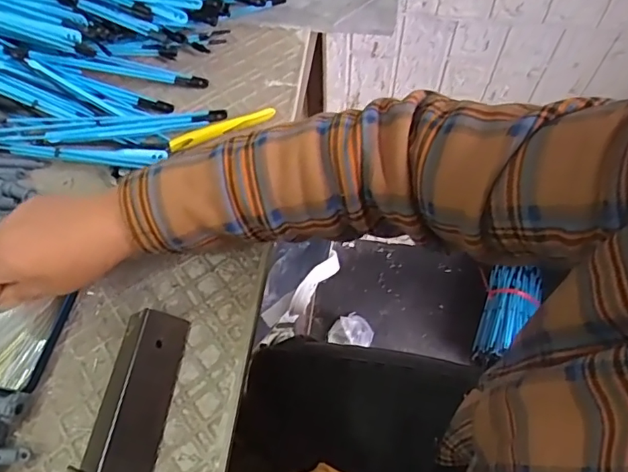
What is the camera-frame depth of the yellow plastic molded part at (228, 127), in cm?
49.2
